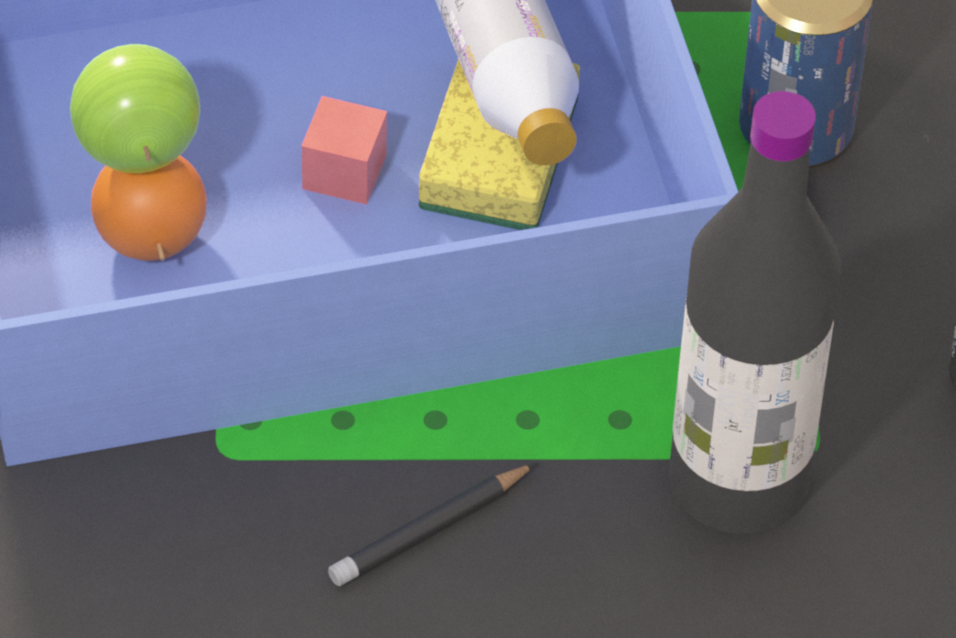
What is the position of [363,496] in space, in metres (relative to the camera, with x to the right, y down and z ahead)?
(-0.061, 0.095, 2.285)

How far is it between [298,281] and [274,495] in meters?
0.130

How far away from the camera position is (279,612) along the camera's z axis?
2.239m

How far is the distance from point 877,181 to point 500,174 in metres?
0.219

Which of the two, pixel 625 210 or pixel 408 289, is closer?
pixel 408 289

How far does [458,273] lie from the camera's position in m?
2.251

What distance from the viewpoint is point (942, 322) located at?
93.13 inches

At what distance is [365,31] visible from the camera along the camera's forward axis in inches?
97.65

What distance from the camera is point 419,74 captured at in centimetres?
246.1

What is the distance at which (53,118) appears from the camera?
243.5 cm

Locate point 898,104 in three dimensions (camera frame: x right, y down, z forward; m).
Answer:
(0.242, -0.124, 2.461)

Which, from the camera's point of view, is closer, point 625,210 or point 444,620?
point 444,620

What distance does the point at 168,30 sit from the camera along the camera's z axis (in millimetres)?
2477

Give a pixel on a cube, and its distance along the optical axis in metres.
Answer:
(343, 150), 2.376 metres

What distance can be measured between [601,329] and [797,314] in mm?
213

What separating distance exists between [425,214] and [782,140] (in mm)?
390

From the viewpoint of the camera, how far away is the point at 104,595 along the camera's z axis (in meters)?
2.243

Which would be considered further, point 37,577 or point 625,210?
point 625,210
